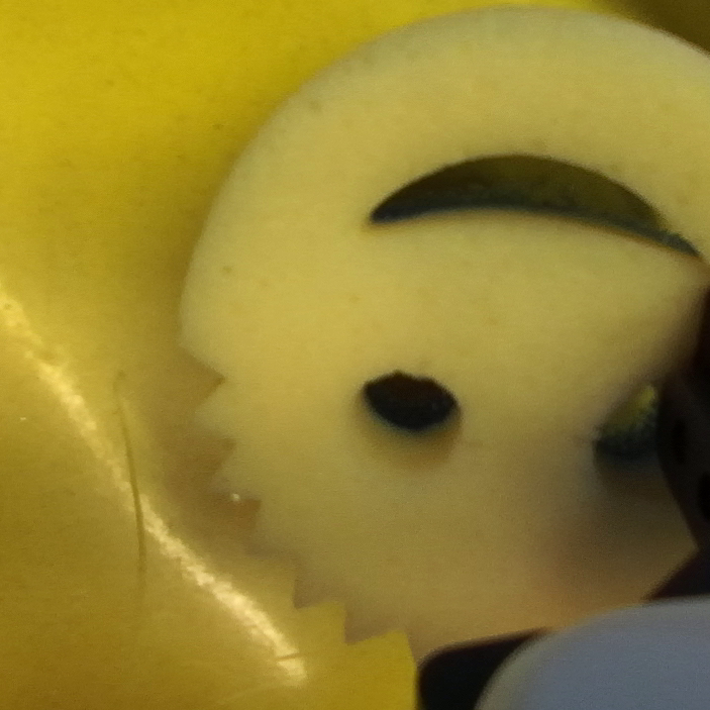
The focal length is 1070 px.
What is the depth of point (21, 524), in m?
0.209
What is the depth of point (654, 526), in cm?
16.2
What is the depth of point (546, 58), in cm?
13.3
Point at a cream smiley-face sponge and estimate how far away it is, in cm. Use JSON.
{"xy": [504, 290], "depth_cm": 14.9}
